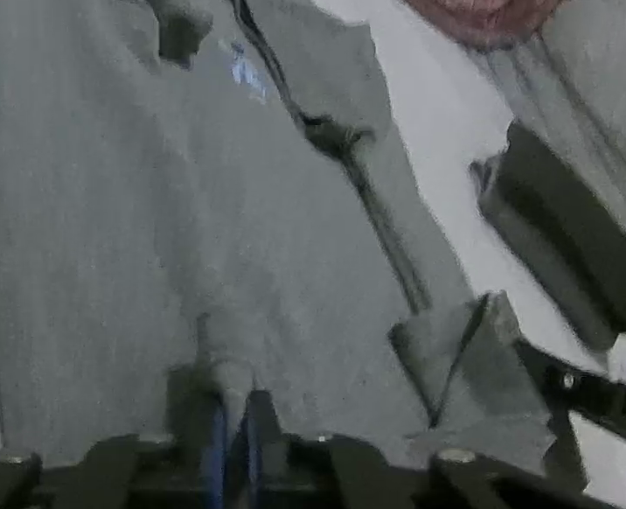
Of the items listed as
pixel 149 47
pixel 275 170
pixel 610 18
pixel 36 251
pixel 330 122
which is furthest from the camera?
pixel 610 18

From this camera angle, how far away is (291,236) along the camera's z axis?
0.280 metres

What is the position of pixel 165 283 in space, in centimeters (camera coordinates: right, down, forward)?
(-4.5, 0.9, 19.9)

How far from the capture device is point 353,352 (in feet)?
0.864

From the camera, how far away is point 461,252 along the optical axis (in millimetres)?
446

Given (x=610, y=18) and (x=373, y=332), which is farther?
(x=610, y=18)

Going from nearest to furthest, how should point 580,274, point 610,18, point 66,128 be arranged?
point 66,128 → point 580,274 → point 610,18

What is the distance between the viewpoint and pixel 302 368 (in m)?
0.230

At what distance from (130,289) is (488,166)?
486 mm

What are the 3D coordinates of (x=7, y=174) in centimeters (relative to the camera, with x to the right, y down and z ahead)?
(-8.6, -2.3, 17.1)

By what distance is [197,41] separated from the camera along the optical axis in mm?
299

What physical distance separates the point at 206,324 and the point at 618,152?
35.50 inches

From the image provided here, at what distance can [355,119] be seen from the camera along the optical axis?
0.396m

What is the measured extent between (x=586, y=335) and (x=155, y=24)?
48.0 centimetres

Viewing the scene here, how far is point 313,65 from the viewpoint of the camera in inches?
16.06

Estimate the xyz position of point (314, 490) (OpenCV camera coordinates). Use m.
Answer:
(0.001, 0.037, 0.099)

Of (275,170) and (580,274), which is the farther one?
(580,274)

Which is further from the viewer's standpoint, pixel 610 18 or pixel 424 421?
pixel 610 18

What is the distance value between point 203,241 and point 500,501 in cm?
15.8

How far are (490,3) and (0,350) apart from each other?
1.064 m

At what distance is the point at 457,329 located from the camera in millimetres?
301

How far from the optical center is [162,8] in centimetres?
27.8

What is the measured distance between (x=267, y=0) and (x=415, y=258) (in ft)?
0.673
